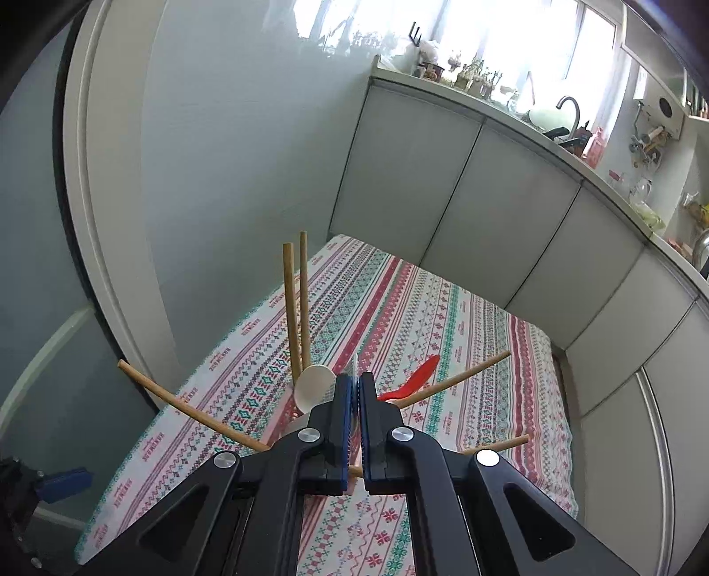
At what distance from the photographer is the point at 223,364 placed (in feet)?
1.036

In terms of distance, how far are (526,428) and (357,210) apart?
934 mm

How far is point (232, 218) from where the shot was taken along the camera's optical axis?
51.5 cm

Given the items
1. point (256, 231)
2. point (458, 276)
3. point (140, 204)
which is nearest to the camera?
point (140, 204)

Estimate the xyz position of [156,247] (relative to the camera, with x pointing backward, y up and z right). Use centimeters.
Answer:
(-34.9, 10.4, -32.6)

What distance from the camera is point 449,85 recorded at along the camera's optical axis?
991 millimetres

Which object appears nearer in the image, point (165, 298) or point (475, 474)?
point (475, 474)

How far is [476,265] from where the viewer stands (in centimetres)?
97.5

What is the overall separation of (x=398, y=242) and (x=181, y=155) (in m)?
0.859

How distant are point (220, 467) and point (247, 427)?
0.243m

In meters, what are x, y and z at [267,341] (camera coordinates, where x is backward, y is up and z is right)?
(-0.368, -0.042, -0.124)

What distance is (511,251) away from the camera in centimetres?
88.4

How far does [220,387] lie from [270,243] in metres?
0.520

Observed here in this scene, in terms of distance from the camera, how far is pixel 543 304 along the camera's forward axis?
942 mm

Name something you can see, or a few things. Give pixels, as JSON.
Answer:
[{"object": "red spoon", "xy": [417, 379]}, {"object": "sink tap", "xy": [577, 110]}]

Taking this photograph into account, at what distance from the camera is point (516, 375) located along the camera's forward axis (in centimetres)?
45.4

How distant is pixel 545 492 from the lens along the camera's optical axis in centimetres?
27.9

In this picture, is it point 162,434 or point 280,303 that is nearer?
point 162,434
